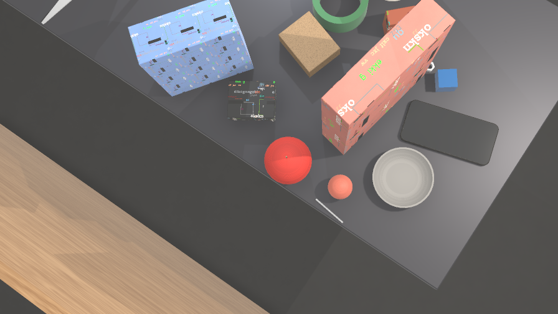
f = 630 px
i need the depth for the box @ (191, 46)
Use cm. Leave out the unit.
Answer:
95.2
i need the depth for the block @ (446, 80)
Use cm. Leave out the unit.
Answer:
109.3
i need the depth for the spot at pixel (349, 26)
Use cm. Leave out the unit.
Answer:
112.6
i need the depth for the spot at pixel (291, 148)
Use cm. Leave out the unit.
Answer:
105.4
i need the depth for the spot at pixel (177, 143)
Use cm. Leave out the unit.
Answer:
204.1
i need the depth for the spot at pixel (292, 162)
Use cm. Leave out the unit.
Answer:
105.0
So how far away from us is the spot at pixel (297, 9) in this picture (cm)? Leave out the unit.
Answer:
116.4
